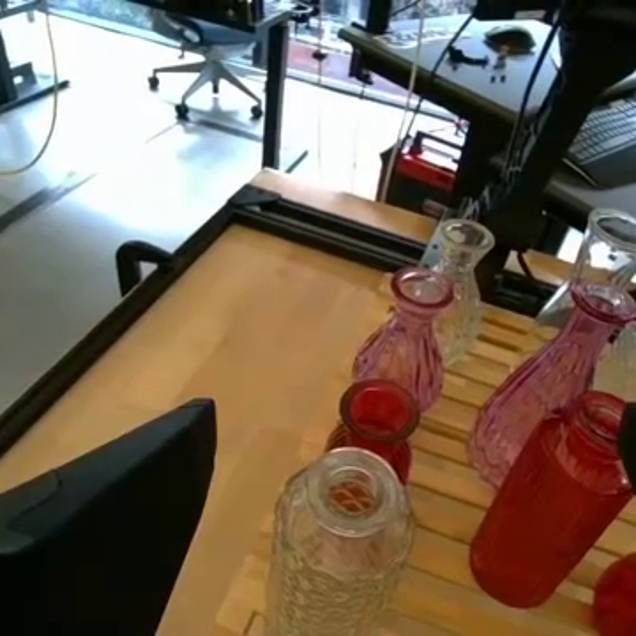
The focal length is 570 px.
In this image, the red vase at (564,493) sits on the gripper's right.
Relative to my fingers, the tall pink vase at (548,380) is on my right.
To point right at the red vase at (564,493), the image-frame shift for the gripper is down.
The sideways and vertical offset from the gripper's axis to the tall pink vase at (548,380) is 9.6 cm to the right and 8.8 cm down.
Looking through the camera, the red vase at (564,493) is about 25.6 cm away.
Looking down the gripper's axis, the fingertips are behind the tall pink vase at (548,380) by 20.3 cm.
